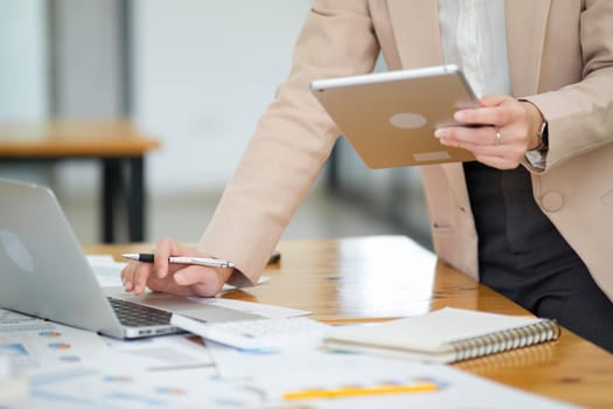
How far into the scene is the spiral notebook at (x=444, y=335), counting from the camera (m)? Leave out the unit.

1.548

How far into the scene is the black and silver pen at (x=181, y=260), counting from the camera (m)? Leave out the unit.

1.837

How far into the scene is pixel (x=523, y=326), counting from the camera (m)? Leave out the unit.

1.588

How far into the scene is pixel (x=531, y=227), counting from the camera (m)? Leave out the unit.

1.965

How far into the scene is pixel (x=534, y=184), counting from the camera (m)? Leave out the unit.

1.908

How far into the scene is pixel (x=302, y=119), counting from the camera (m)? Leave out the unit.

2.033

